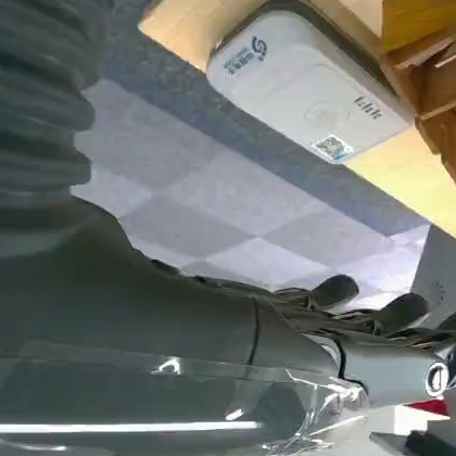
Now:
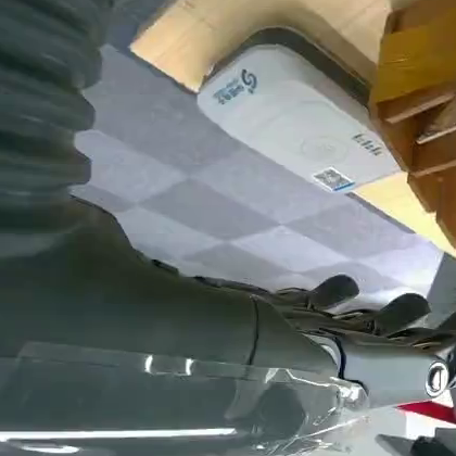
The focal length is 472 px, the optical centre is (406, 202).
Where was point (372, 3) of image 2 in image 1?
out of view
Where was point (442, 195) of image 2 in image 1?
[445, 141]
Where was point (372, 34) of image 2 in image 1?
[371, 0]
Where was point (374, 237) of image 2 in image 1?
[351, 243]
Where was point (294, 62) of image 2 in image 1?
[302, 27]
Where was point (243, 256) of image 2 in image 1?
[219, 273]
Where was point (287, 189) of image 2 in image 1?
[261, 199]
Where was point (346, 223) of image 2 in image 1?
[323, 230]
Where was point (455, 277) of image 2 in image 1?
[436, 272]
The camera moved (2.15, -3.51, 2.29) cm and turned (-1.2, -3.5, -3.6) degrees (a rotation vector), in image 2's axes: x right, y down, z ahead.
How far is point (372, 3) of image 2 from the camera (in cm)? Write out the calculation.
Same point in image 1: out of view, so can't triangulate
Depth ≈ 23.3 cm
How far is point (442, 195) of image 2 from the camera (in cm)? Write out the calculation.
Same point in image 1: (445, 141)
Lens distortion: small
Without the rotation = (445, 141) rotated by (1.2, 3.5, 3.6) degrees = (478, 134)
Parallax in y = 134 − 195 = -61 px
Pixels from centre = 134 − 202 = -68 px
Depth = (focal length × move down − pixels from centre × move ahead) / parallax = (472 × (-3.51) − (-68) × 2.29) / (-61) = (-1656.72 − (-155.72)) / (-61) = -1501 / (-61) = 24.6 cm
